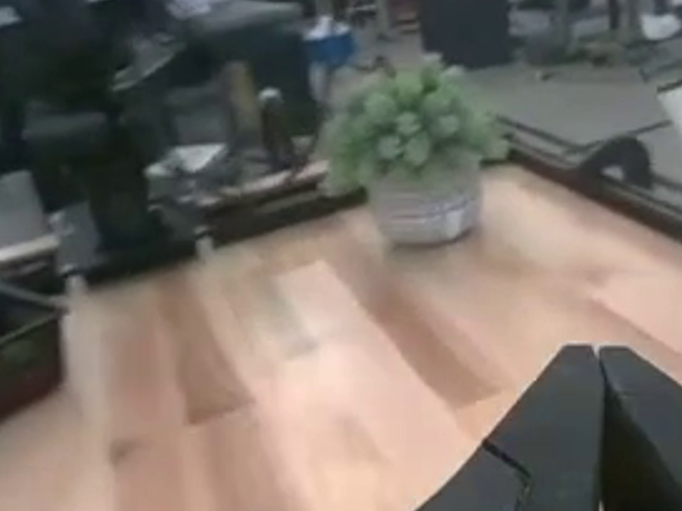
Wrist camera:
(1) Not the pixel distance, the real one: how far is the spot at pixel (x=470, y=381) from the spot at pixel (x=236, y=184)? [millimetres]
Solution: 474 millimetres
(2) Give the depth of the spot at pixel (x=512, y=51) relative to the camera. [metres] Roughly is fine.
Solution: 4.07 metres
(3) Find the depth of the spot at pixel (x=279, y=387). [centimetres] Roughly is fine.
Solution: 52 centimetres
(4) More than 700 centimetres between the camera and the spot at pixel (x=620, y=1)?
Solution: nope
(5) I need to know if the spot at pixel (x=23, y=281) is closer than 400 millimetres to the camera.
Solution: nope
